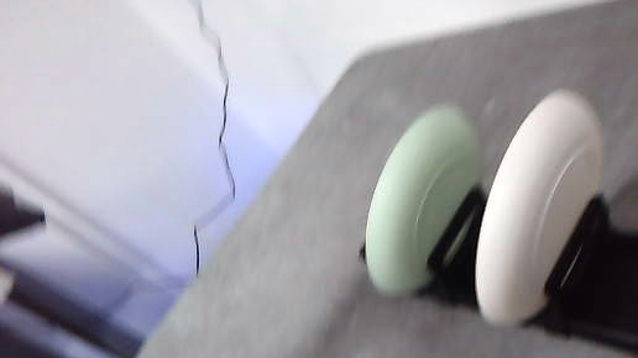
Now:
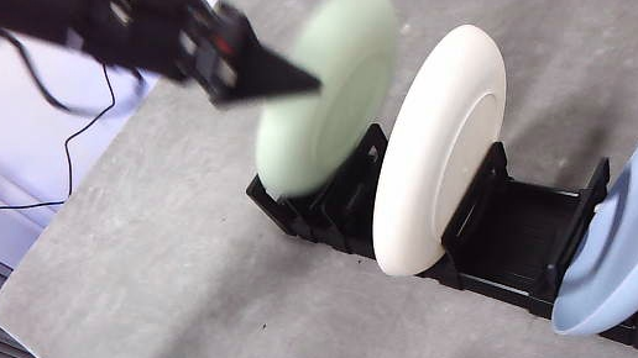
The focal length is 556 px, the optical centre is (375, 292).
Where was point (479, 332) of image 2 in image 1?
out of view
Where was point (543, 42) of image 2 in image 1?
[626, 104]
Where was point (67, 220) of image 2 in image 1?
[195, 293]
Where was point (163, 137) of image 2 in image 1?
[277, 216]
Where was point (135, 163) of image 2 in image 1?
[253, 240]
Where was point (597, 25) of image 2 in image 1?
out of view
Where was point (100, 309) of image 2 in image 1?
out of view
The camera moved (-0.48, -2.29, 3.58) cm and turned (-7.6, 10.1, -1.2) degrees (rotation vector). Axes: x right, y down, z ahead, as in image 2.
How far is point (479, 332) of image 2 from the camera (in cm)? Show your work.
Same point in image 1: out of view, so can't triangulate
Depth ≈ 48.1 cm
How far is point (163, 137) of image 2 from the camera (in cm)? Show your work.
Same point in image 1: (277, 216)
Lens distortion: small
Corrected for the turn = (277, 216) rotated by (7.6, -10.1, 1.2) degrees = (170, 130)
Parallax in x = 170 - 163 = 7 px, too small to triangulate
Depth ≈ 83.5 cm
